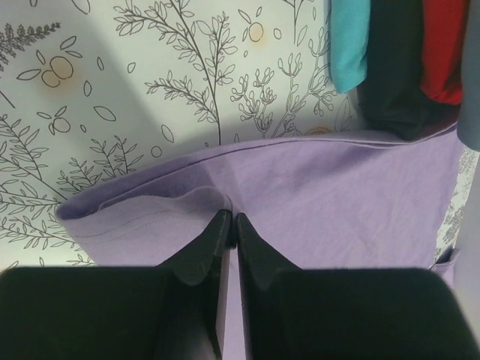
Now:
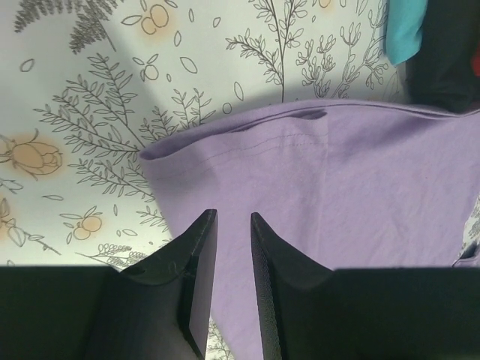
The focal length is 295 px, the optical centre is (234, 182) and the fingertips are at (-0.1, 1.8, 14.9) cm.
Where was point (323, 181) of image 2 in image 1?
[275, 212]
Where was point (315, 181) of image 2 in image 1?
[266, 214]
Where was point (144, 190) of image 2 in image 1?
[72, 239]
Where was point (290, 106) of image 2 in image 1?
[226, 149]
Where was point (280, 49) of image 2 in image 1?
[211, 87]
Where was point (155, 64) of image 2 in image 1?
[65, 116]
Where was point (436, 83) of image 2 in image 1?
[385, 112]
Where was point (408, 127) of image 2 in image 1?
[363, 151]
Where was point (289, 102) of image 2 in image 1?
[225, 144]
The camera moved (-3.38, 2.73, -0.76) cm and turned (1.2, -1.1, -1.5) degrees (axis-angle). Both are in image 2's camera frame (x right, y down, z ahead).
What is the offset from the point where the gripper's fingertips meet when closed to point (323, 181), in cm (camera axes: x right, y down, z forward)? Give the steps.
Match in image 1: (275, 212)
Lens distortion: small
Corrected for the turn = (275, 212) rotated by (-1.2, 1.1, 1.5) degrees = (280, 219)
Disparity in x = 280 − 323 = -43 px
Pixels from centre = 280 − 234 = 46 px
Depth = (focal length × move right − pixels from centre × move ahead) / disparity = (295 × (-3.38) − 46 × (-0.76)) / (-43) = (-997.1 − (-34.96)) / (-43) = -962.14 / (-43) = 22.4 cm
Right of the camera = (x − centre x) × depth / focal length = (323 − 234) × 22.4 / 295 = 6.8 cm
Down from the camera = (y − centre y) × depth / focal length = (181 − 182) × 22.4 / 295 = -0.1 cm
Offset = (right, down, depth) − fingertips = (6.8, -0.1, 22.4) − (-0.1, 1.8, 14.9) = (6.9, -1.9, 7.5) cm
Between the fingers? no
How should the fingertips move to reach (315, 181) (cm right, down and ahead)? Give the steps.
Match in image 1: (266, 214)
Lens distortion: small
Corrected for the turn = (266, 214) rotated by (-1.2, 1.1, 1.5) degrees = (271, 221)
Disparity in x = 271 − 315 = -44 px
Pixels from centre = 271 − 234 = 37 px
Depth = (focal length × move right − pixels from centre × move ahead) / disparity = (295 × (-3.38) − 37 × (-0.76)) / (-44) = (-997.1 − (-28.12)) / (-44) = -968.98 / (-44) = 22.0 cm
Right of the camera = (x − centre x) × depth / focal length = (315 − 234) × 22.0 / 295 = 6.0 cm
Down from the camera = (y − centre y) × depth / focal length = (181 − 182) × 22.0 / 295 = -0.1 cm
Offset = (right, down, depth) − fingertips = (6.0, -0.1, 22.0) − (-0.1, 1.8, 14.9) = (6.1, -1.9, 7.1) cm
Between the fingers? no
